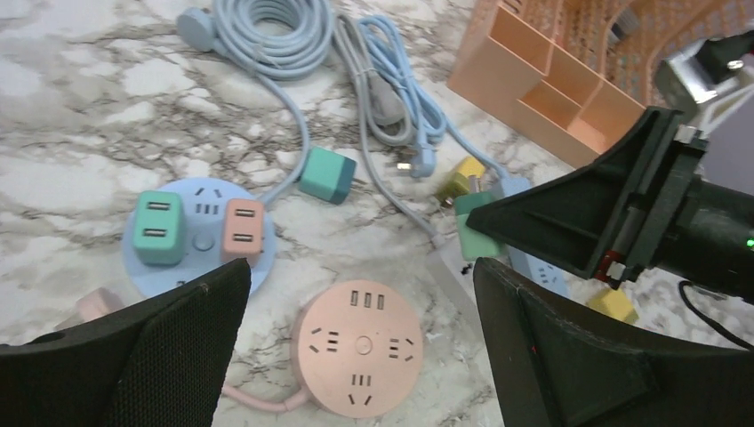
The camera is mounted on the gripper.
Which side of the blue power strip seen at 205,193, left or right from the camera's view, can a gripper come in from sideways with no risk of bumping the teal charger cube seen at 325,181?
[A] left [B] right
A
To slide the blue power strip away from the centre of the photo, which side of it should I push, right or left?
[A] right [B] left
A
